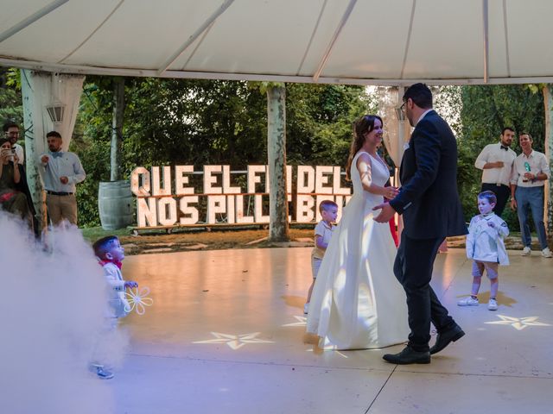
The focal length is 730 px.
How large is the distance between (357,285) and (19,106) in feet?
63.0

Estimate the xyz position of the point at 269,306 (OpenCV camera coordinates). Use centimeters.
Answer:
(-8, 107, 779)

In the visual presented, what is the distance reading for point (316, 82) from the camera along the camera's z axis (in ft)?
30.8

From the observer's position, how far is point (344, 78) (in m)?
9.43

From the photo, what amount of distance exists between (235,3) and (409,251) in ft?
11.7

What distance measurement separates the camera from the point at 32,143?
9898 millimetres

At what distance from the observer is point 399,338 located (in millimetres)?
6137

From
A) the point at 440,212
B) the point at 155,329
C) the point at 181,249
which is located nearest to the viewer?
the point at 440,212

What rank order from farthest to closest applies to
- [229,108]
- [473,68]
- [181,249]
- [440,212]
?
[229,108] → [181,249] → [473,68] → [440,212]

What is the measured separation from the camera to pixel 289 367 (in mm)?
5480

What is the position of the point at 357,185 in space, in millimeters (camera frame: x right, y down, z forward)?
(685, -187, 6176)

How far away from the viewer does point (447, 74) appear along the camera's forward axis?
934 centimetres

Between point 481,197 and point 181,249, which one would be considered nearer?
point 481,197

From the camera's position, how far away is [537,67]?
888 centimetres

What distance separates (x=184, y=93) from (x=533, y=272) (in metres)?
12.1

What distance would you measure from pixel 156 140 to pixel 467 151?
8205 mm

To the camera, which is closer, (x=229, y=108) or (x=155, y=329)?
(x=155, y=329)

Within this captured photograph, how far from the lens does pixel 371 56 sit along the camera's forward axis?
8.95 m

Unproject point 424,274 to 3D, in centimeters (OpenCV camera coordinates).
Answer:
(109, 50, 536)

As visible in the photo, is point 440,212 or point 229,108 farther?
point 229,108

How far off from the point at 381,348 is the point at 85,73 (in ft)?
14.7

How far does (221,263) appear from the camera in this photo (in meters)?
11.2

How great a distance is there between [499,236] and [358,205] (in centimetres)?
222
